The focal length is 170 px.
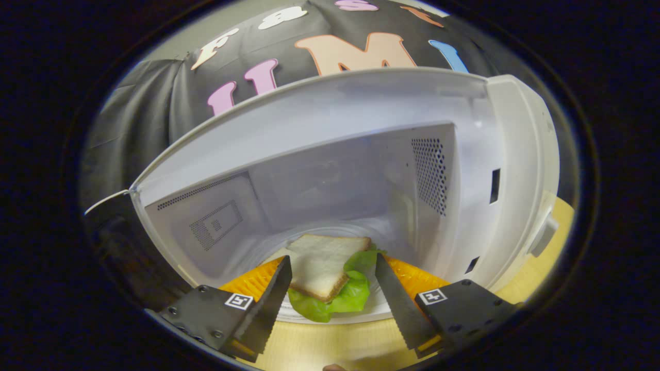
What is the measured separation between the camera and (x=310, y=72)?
0.336 m

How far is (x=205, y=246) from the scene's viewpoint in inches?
6.36

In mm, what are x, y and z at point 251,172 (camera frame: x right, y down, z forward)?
(-195, -47, 368)

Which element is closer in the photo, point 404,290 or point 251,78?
point 404,290

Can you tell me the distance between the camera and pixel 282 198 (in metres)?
0.398

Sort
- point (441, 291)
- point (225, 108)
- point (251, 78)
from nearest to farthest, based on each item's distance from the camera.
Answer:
point (441, 291), point (251, 78), point (225, 108)

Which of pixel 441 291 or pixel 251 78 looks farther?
pixel 251 78

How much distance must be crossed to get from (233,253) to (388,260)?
0.228m

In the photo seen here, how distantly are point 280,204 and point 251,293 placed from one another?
340 millimetres

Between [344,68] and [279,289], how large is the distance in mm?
504

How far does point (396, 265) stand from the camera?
0.369 feet

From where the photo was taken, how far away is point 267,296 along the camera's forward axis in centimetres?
7.4

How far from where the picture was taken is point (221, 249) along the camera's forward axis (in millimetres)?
191

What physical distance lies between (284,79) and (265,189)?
1.153 feet

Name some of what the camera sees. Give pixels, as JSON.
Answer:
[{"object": "white microwave oven", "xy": [330, 170]}, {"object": "bread-and-lettuce sandwich", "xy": [330, 275]}]

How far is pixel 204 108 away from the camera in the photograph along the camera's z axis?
1.252 ft

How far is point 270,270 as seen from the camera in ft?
0.364

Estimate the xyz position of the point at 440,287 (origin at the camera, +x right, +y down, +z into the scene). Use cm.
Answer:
(7.1, 7.2, 7.1)
